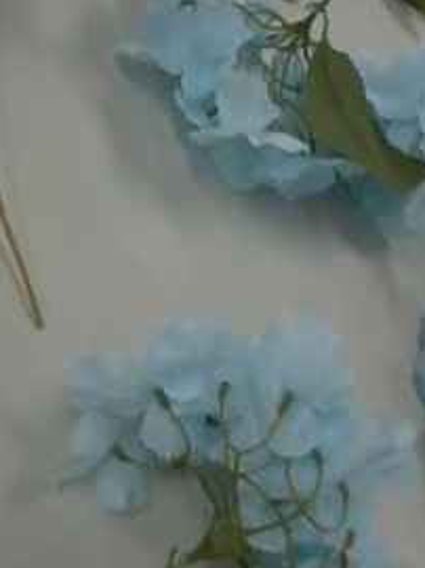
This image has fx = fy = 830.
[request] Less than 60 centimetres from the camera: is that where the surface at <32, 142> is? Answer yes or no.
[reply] Yes.
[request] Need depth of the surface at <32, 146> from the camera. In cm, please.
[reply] 41.1 centimetres.
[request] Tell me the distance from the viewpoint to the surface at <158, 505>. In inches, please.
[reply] 14.4 inches.
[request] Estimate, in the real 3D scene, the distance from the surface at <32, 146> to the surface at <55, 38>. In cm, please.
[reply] 7.6 centimetres.
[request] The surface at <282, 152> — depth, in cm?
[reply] 44.5 centimetres.
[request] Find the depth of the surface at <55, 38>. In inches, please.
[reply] 17.7 inches.
